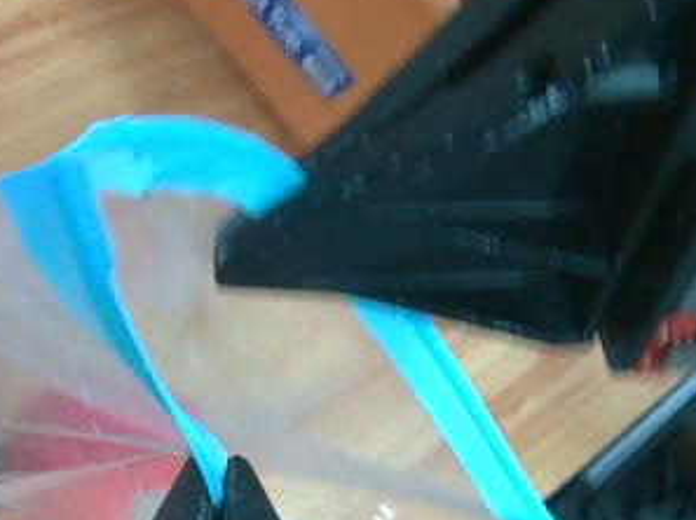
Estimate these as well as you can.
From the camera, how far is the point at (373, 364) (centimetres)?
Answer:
The camera is 51.0 centimetres from the point at (373, 364).
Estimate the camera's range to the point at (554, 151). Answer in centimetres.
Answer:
Around 16.3 centimetres.
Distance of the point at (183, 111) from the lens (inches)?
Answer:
Close to 18.8 inches.
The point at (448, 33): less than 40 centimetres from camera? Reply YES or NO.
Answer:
YES.
